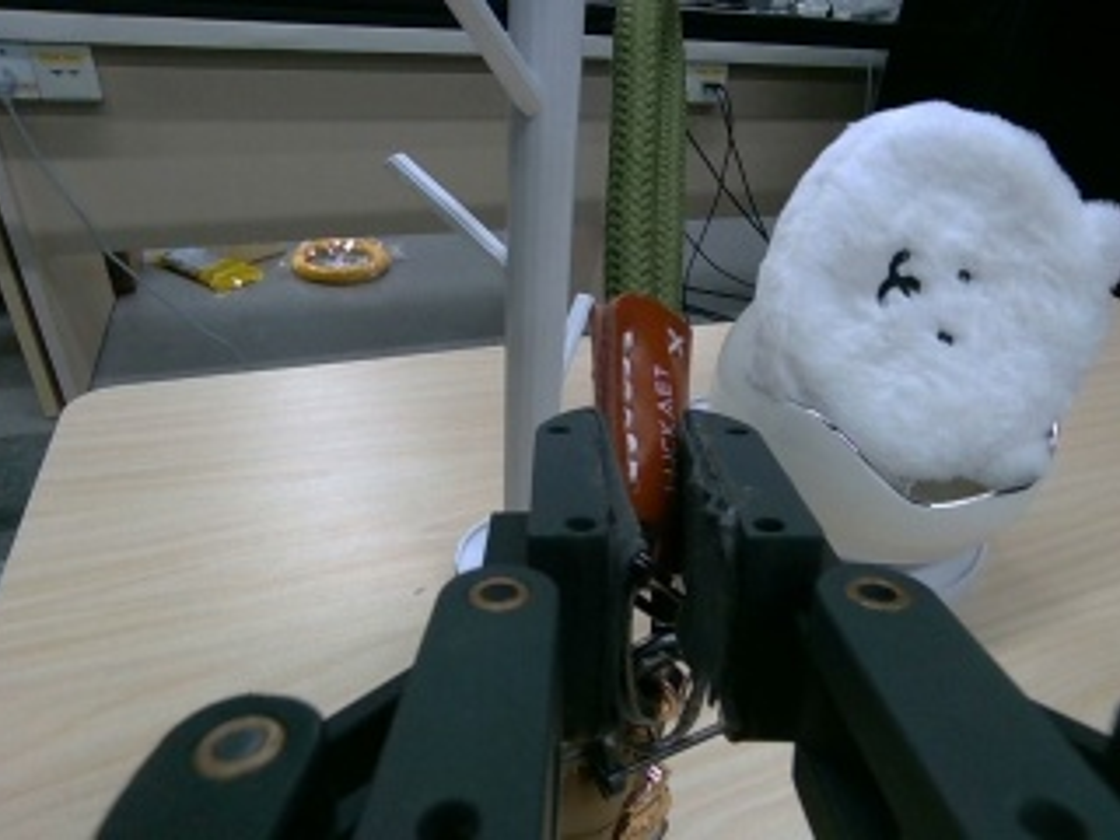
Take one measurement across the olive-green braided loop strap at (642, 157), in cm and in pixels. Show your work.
Actual size ~ 1.3 cm
Edges: (610, 157), (684, 157)
Size in the image = 684 - 610 = 74 px
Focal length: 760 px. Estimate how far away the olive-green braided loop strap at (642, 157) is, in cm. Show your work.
Depth = focal length * actual size / size in the image = 760 * 1.3 / 74 = 13.4 cm
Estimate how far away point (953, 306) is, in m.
0.283
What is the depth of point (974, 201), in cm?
28.5
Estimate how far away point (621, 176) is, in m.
0.138
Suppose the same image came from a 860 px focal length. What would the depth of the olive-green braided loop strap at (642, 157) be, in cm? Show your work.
Depth = focal length * actual size / size in the image = 860 * 1.3 / 74 = 15.1 cm
